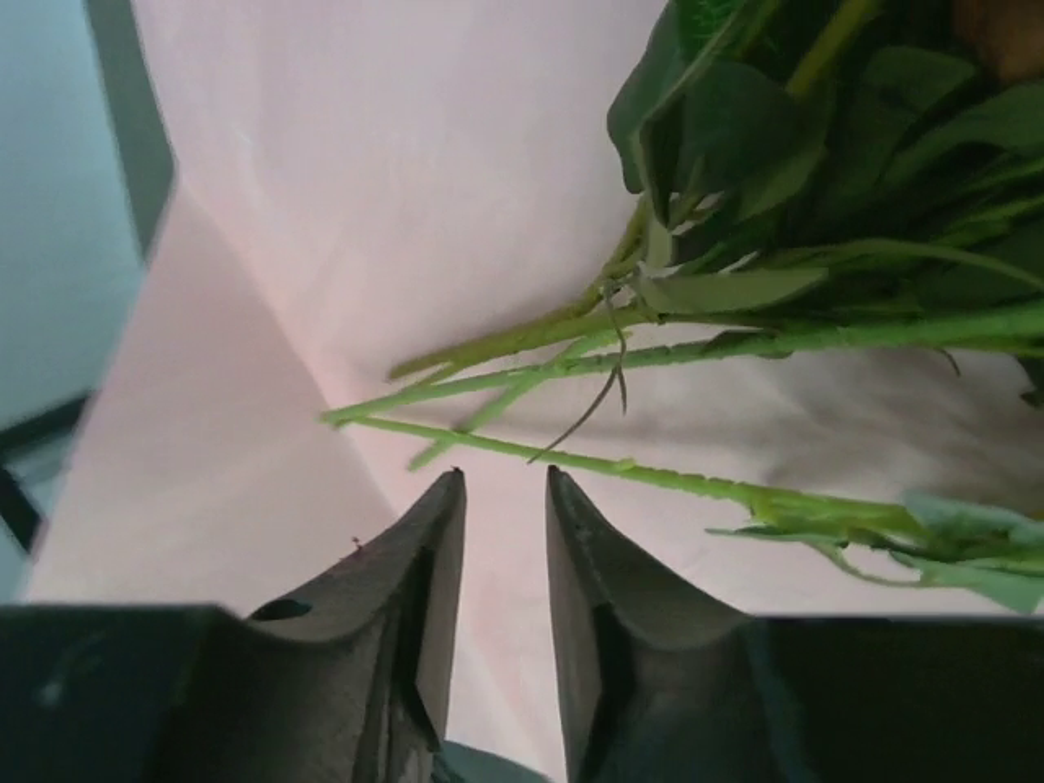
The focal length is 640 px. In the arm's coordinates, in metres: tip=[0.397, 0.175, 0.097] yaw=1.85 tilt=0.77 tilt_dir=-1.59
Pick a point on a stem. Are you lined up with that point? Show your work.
Stem: pixel (1023, 318)
Spot straight below the gripper: (668, 360)
Offset right in the picture ≈ 0.073 m
Offset up in the picture ≈ 0.059 m
Picture right, in the arm's axes = (cos(yaw), sin(yaw)) = (cos(1.85), sin(1.85)) = (-0.276, 0.961)
Picture up, in the arm's axes = (-sin(yaw), cos(yaw)) = (-0.961, -0.276)
Move = offset right × picture right + offset up × picture up = 0.073 × (-0.276, 0.961) + 0.059 × (-0.961, -0.276) = (-0.077, 0.054) m
New position = tip + move = (0.397, 0.175) + (-0.077, 0.054) = (0.320, 0.229) m
Length of the move = √((-0.077)² + 0.054²) = 0.094 m
Lined up (within 0.02 m)? 0.094 ≥ 0.02, so no
